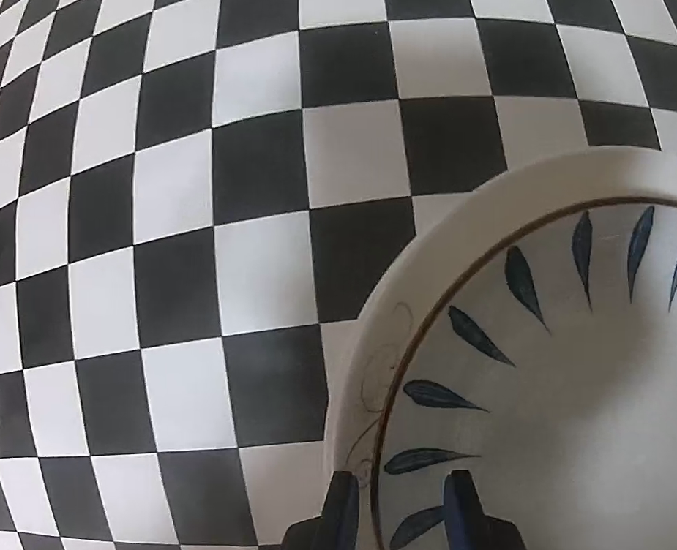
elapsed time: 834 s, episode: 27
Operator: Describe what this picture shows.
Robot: A pale plate with blue petal-like marks and a brown ring sits on a black-and-white checkered surface, with two dark gripper fingers at the bottom edge.
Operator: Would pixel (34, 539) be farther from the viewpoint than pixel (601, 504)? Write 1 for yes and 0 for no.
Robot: 1
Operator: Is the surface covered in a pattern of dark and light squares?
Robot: Yes, it is.
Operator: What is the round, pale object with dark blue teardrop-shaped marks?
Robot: A plate
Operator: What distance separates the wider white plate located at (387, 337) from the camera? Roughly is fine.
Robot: Roughly 0.11 metres from the viewpoint.
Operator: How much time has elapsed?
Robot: 834 s
